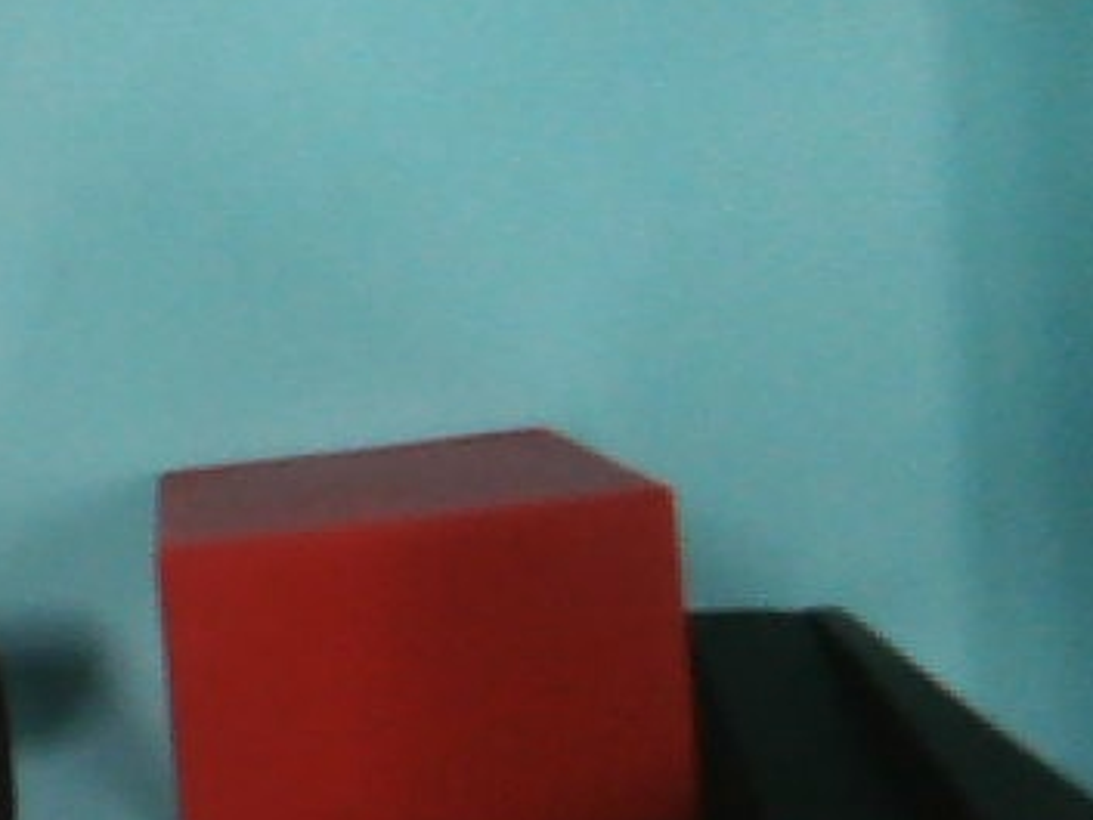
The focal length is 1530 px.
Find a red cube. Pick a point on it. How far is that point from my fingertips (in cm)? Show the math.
Where the fingertips would meet: at (325, 688), depth ≈ 12.0 cm
Red cube: at (428, 638), depth ≈ 10.3 cm
Forward = object depth - fingertip depth = 10.3 - 12.0 = -1.7 cm
Right of the fingertips ≈ 0.7 cm
Down from the fingertips ≈ -0.8 cm
Distance = sqrt(forward^2 + right^2 + down^2) = sqrt((-1.7)^2 + 0.7^2 + (-0.8)^2) = 2.0 cm
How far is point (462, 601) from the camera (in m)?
0.103
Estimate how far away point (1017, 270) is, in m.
0.147
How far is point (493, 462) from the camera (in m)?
0.123
